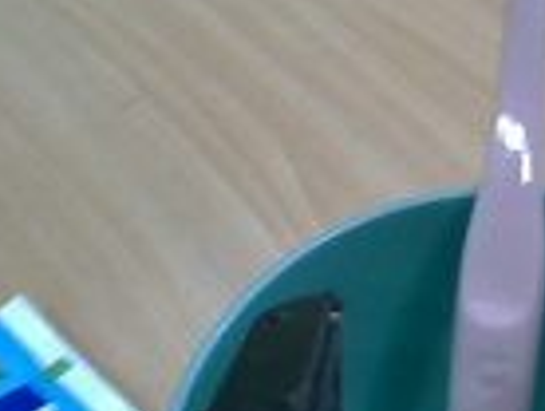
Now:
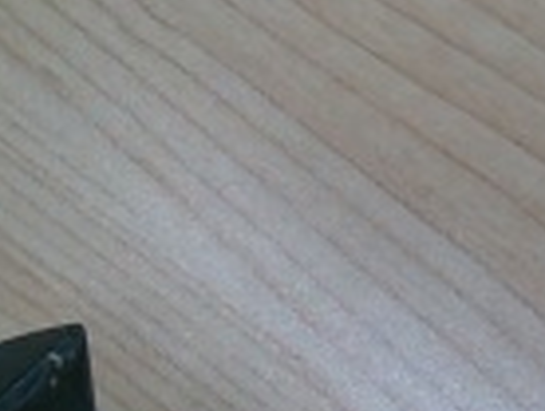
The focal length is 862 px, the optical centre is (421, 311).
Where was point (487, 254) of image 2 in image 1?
out of view
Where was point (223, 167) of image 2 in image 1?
out of view
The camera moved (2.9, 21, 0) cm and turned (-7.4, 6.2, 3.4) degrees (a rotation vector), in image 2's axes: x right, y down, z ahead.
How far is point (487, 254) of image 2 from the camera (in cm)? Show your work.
Same point in image 1: out of view, so can't triangulate
Depth ≈ 11.4 cm
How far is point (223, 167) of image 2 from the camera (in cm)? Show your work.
Same point in image 1: out of view, so can't triangulate
Depth ≈ 12.1 cm
